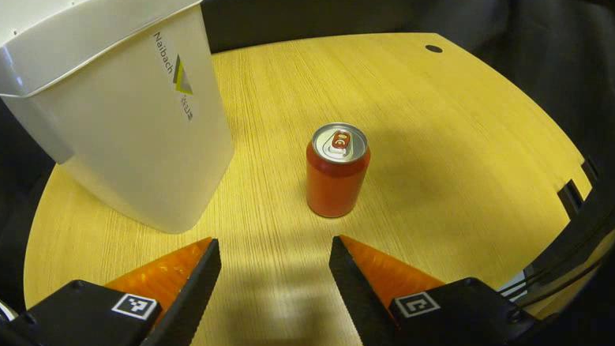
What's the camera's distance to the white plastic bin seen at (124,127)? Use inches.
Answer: 6.3 inches
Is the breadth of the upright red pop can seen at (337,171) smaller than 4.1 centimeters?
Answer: Nope
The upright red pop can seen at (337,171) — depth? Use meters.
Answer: 0.211 meters
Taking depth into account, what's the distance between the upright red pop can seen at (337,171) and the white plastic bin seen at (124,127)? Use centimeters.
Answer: 17.6 centimeters
